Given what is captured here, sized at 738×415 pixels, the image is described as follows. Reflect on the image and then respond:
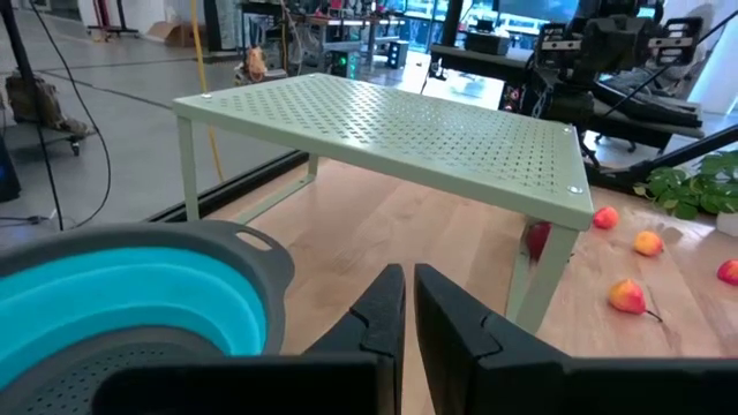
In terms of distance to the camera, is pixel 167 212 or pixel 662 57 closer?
pixel 167 212

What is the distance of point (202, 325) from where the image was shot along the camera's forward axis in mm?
273

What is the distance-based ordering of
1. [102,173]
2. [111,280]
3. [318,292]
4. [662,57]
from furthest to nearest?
[102,173] > [662,57] > [318,292] > [111,280]

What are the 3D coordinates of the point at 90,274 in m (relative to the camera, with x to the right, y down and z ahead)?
(-0.191, 0.043, 0.251)

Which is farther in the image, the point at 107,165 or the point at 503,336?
the point at 107,165

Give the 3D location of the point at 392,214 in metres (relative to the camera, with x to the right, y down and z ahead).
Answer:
(0.027, 0.004, 0.487)

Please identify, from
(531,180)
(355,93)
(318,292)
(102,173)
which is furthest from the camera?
(102,173)

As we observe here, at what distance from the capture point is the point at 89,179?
7.119 feet

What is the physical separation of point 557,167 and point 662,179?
473 mm

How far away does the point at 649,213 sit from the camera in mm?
586

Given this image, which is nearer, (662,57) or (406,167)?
(406,167)

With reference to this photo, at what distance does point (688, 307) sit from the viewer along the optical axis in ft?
1.276

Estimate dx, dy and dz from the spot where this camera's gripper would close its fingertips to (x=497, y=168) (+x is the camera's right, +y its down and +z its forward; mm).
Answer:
(74, -48, 139)

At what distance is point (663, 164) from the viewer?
0.619 meters

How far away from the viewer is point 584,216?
0.206m

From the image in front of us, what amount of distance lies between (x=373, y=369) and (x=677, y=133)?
118.4 centimetres

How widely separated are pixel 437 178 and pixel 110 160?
2.776m

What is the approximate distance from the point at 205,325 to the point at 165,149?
2743 mm

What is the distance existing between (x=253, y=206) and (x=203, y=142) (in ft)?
8.338

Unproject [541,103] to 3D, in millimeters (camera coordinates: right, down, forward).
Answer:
(309, -198, 678)

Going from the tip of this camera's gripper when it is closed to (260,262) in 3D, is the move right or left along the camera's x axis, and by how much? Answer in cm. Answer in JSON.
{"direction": "left", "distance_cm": 8.4}

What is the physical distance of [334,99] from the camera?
0.358m

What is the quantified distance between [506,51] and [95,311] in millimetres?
1250

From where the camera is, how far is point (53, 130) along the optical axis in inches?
100.56

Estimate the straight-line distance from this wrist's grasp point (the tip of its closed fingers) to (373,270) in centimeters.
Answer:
27.7

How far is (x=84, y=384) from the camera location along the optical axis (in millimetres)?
236

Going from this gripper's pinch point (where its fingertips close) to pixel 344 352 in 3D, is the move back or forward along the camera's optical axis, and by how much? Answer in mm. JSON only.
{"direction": "back", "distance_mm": 50}
